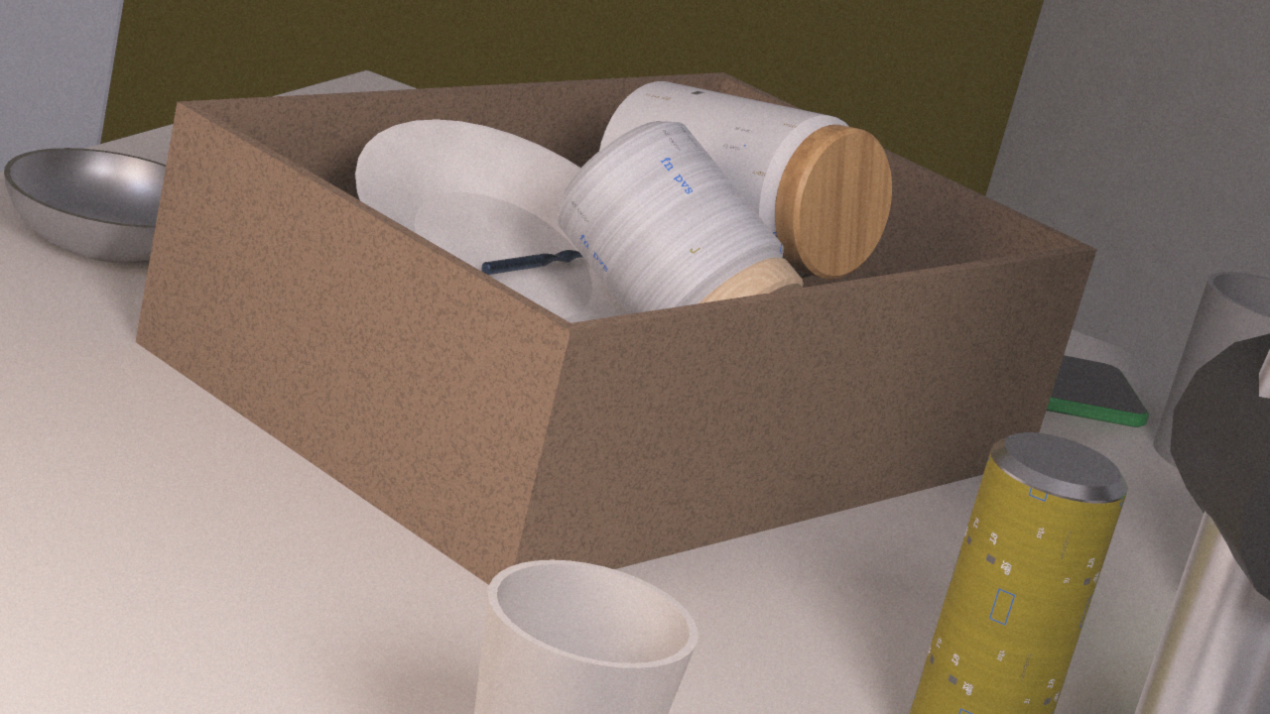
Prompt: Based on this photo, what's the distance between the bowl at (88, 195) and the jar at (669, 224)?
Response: 0.38 meters

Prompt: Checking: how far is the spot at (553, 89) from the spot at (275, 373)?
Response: 0.27 meters

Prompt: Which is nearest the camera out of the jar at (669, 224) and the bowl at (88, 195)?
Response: The jar

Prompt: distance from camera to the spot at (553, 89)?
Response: 1.33 meters

